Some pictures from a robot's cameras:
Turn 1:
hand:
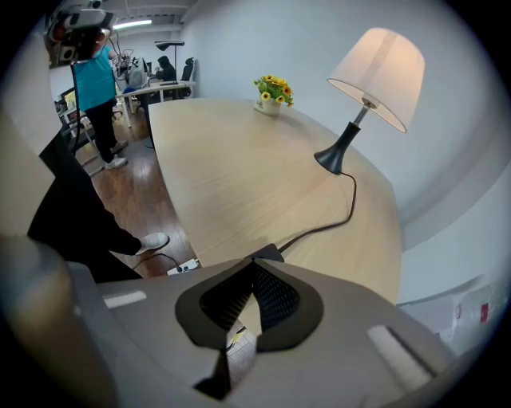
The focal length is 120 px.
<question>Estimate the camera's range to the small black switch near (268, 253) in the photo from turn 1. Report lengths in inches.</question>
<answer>4.7 inches</answer>
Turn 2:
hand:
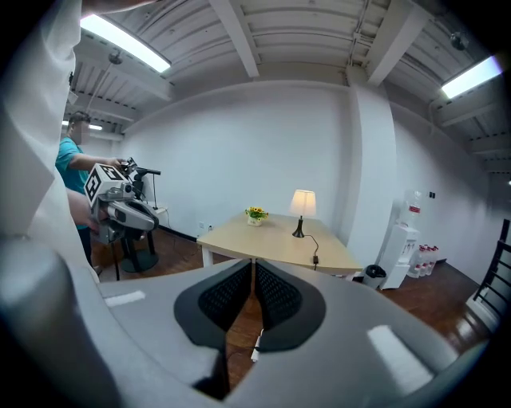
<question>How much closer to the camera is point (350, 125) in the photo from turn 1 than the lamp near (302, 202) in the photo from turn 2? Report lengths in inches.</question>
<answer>23.0 inches</answer>
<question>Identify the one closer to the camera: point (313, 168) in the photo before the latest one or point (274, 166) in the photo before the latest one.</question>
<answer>Point (274, 166) in the photo before the latest one</answer>
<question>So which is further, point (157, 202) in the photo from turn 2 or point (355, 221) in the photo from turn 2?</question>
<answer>Point (157, 202) in the photo from turn 2</answer>
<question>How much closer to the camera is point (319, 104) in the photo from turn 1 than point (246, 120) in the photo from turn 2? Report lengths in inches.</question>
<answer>31.7 inches</answer>
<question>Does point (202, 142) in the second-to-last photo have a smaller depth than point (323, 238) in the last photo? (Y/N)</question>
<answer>Y</answer>
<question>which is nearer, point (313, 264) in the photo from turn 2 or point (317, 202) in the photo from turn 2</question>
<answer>Point (313, 264) in the photo from turn 2</answer>
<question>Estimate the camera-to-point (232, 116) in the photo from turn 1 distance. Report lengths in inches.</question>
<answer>14.3 inches</answer>
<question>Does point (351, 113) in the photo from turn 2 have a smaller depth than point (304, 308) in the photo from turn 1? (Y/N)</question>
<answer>N</answer>
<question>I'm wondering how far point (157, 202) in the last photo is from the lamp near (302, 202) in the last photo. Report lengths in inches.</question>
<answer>110.8 inches</answer>
